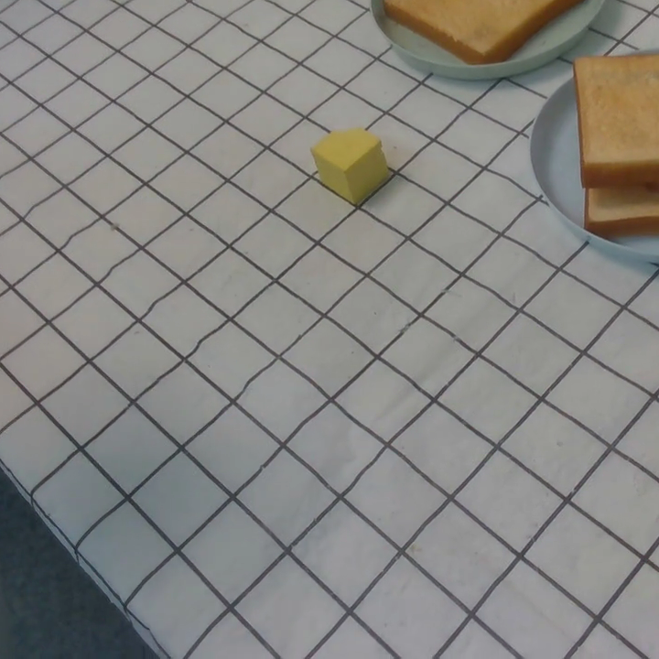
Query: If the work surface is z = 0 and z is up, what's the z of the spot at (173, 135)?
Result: 0.0 centimetres.
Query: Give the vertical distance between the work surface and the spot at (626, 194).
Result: 2.2 centimetres.
